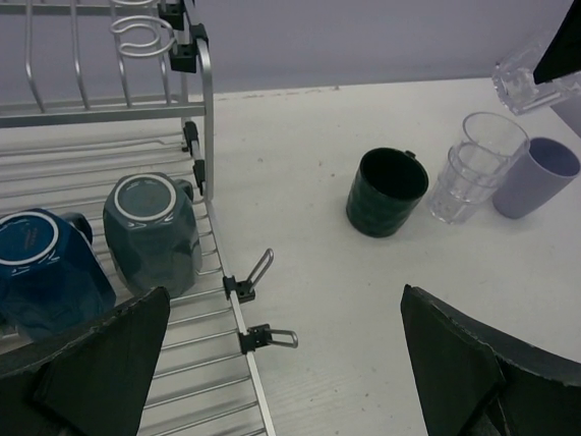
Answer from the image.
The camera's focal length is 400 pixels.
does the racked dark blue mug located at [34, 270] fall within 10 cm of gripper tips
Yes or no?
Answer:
No.
